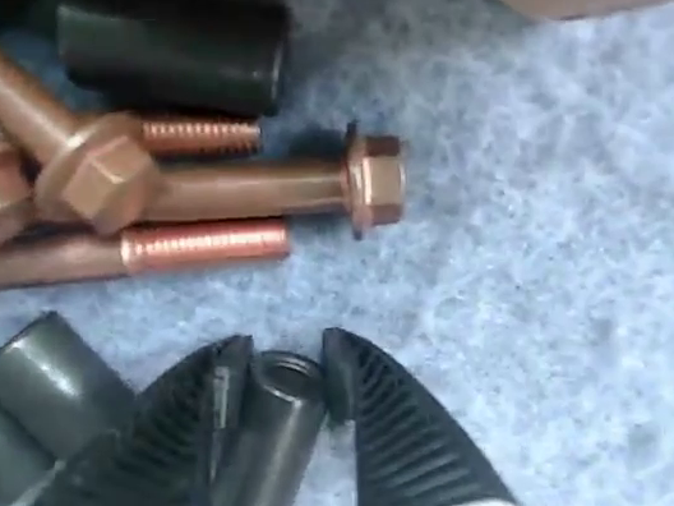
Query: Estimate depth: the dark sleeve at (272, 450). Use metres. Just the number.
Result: 0.111
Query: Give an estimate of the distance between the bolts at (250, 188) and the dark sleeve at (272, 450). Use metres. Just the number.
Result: 0.049
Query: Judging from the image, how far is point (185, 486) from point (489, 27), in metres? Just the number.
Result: 0.091
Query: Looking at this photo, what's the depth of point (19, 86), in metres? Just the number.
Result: 0.092
